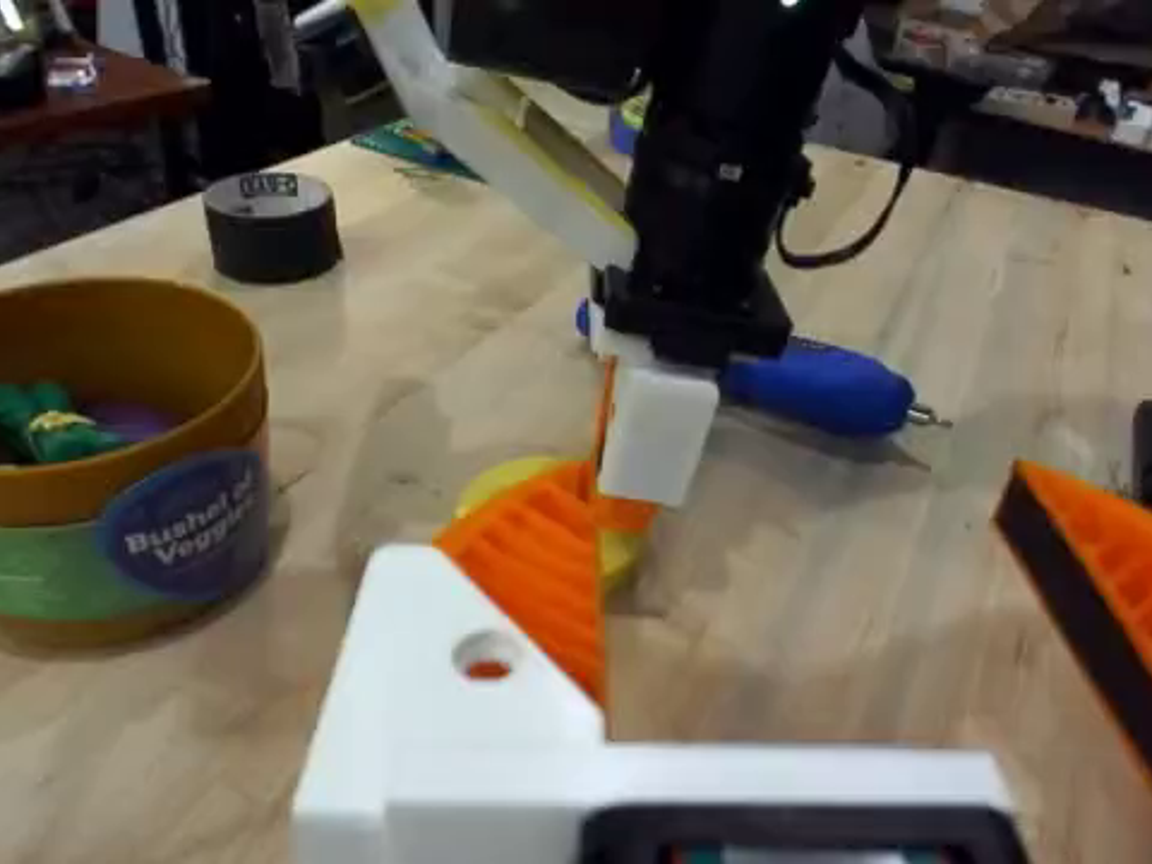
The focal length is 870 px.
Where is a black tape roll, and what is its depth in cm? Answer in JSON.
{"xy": [270, 226], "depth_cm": 56.9}
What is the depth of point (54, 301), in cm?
37.1
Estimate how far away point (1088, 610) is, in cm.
16.6
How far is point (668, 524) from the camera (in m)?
0.43
